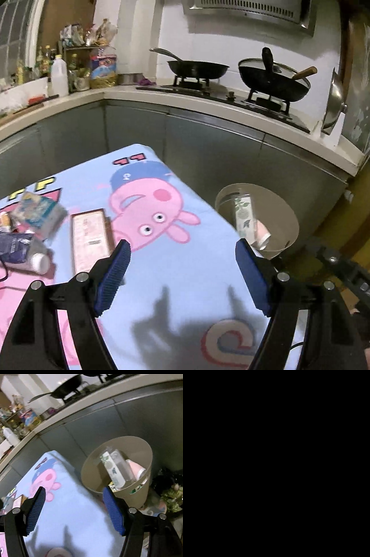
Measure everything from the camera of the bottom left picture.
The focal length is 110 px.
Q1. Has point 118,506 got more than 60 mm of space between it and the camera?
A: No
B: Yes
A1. B

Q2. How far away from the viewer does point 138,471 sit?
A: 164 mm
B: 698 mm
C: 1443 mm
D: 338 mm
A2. D

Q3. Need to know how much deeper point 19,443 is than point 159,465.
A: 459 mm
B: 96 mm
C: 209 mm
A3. C

